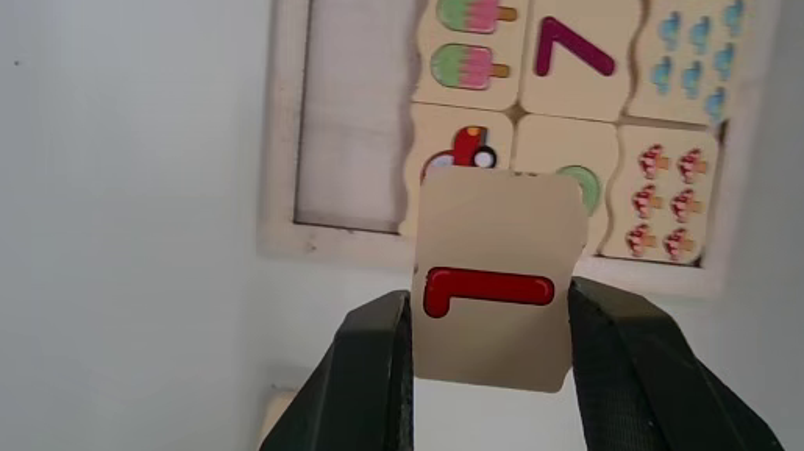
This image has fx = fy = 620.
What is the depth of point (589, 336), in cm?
8.8
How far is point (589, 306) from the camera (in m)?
0.09
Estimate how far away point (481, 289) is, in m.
0.10
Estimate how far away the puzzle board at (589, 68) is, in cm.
16.4
